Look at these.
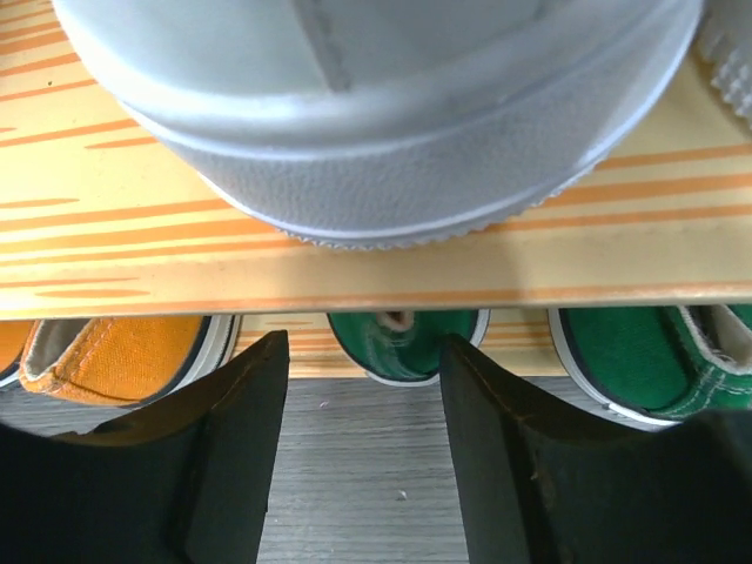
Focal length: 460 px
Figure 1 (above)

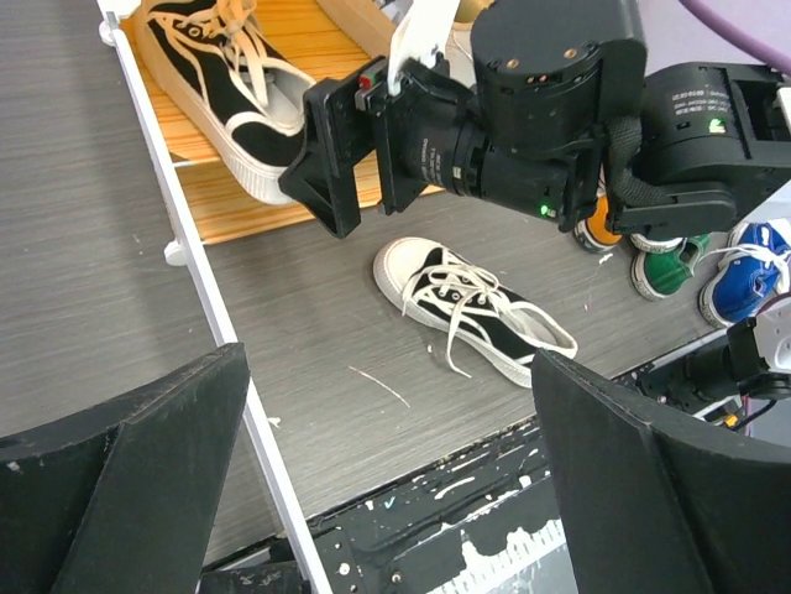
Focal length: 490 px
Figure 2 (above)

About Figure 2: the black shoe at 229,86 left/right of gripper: Left
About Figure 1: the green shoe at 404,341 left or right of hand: Right
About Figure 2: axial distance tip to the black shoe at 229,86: 27.4 cm
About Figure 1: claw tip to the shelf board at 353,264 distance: 8.3 cm
